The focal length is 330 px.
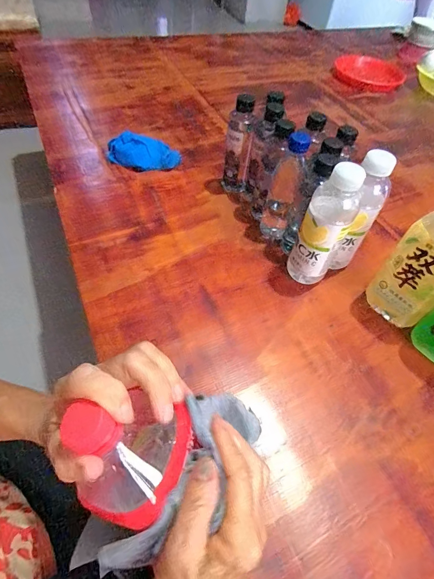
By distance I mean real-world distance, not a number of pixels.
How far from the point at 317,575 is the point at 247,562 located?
0.635 feet

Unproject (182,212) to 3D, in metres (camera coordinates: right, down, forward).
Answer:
(-0.067, -0.148, 0.637)

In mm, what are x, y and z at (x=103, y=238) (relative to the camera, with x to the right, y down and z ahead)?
(-199, -89, 582)

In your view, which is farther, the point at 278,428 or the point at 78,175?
the point at 78,175

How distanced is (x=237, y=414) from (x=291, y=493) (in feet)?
0.539

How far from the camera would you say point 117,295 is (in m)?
0.510

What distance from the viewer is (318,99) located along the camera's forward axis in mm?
1046

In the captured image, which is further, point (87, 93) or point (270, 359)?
point (87, 93)

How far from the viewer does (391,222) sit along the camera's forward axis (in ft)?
2.199

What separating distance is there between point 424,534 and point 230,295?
0.367 m

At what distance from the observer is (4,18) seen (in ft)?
4.622

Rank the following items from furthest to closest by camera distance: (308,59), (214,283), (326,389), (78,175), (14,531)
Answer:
(308,59)
(78,175)
(214,283)
(326,389)
(14,531)

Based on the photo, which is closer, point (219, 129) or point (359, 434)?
point (359, 434)

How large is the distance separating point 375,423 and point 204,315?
27.0 cm

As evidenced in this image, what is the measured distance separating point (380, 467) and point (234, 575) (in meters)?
0.266

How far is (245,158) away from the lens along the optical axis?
631 millimetres

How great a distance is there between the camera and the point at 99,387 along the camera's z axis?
0.640ft

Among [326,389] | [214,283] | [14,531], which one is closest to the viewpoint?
[14,531]

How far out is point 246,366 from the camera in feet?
1.492

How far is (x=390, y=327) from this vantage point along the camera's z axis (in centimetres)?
51.7

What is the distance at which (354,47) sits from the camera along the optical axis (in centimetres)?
141.0

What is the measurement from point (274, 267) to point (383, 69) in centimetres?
112.2

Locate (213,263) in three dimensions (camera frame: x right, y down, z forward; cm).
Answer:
(-0.6, -4.5, 56.6)
